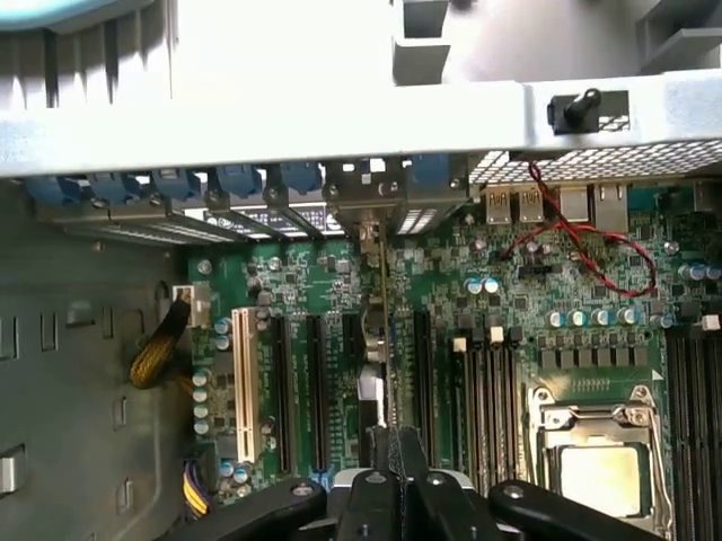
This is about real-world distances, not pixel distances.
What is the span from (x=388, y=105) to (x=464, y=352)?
6.22 inches

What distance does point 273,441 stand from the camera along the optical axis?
25.9 centimetres

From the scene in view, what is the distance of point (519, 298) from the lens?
0.256 m

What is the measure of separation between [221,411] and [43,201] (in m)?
0.157

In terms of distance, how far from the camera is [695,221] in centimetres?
25.3

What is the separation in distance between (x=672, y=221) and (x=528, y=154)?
0.187 metres

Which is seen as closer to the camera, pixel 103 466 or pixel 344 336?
pixel 103 466

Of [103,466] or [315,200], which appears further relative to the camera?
[103,466]

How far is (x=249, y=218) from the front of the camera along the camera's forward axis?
0.177m

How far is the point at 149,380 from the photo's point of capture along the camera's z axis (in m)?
0.197

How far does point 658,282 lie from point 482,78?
16.0 centimetres

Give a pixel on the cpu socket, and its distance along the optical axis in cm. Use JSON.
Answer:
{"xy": [599, 450], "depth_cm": 24.7}

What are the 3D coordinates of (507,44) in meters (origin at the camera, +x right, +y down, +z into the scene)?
(0.091, -0.143, 0.272)

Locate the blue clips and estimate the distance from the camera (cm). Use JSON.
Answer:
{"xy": [237, 179], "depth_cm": 14.0}

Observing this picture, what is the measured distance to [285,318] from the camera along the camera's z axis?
0.835ft

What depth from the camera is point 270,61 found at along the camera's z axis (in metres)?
0.281

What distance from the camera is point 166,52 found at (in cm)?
28.3

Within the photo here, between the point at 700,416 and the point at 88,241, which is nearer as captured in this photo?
the point at 88,241

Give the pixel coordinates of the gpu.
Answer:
[385, 337]

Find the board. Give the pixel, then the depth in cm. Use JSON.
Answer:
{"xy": [508, 292], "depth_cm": 25.6}

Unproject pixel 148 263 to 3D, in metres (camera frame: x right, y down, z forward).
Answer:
(-0.112, -0.007, 0.233)
